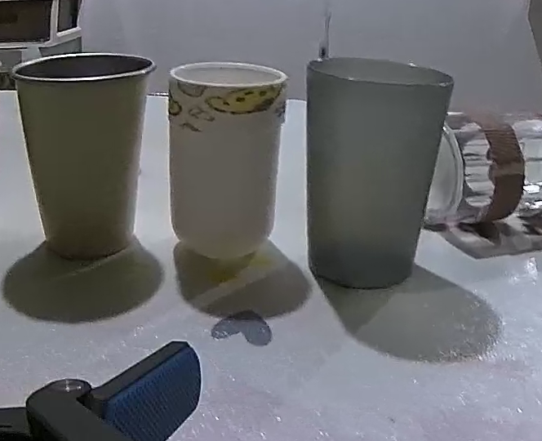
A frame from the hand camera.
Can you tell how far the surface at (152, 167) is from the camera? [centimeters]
Approx. 48.9 centimeters.

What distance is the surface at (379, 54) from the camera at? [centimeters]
Approx. 127.5 centimeters.

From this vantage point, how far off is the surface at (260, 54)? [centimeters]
Approx. 129.2 centimeters.

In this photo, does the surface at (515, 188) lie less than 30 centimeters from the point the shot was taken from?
No.

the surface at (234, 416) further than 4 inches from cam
Yes.

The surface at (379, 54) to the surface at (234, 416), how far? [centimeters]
Approx. 116.0 centimeters.

